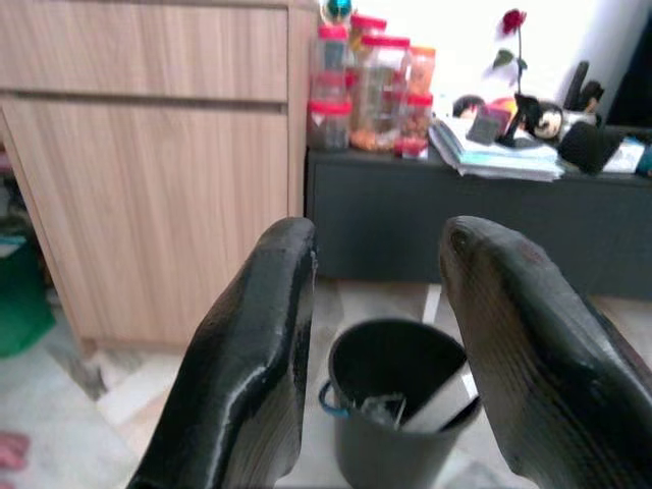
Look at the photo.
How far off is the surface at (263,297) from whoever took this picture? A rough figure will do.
Approximately 6 centimeters
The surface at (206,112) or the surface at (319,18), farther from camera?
The surface at (319,18)
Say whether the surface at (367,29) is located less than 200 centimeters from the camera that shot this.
Yes
